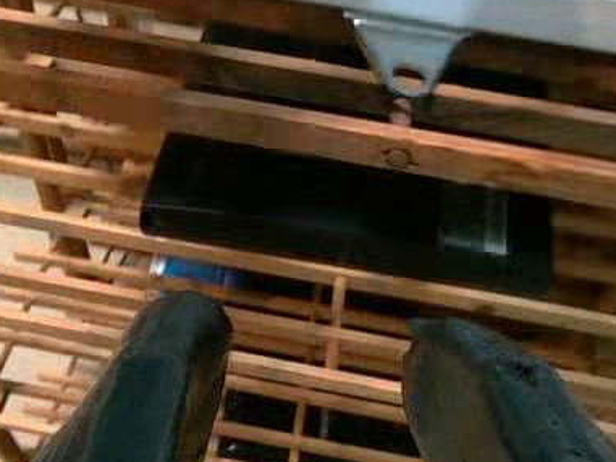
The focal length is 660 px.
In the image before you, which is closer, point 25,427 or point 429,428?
point 429,428

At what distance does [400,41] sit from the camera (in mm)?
242

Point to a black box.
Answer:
(362, 222)

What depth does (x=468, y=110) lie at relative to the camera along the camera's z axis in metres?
0.24

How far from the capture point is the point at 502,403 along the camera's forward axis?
71 millimetres

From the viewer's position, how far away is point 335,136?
0.790 feet

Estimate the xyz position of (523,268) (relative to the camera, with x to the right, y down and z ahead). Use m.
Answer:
(0.118, 0.022, 0.365)

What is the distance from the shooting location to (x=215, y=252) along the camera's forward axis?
367 millimetres

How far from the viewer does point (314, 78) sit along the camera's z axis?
0.801 ft

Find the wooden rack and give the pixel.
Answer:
(280, 215)

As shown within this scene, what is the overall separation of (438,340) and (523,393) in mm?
19

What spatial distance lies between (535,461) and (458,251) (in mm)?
305

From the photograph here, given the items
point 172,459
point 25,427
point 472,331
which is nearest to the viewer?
point 172,459

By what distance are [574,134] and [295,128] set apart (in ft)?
0.33

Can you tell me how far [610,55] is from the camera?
0.829 feet

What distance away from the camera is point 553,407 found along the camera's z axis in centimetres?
6.9

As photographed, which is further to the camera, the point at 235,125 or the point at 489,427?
the point at 235,125

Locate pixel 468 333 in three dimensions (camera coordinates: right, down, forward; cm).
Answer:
(2.1, 1.4, 8.7)

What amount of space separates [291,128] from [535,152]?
8.9 cm
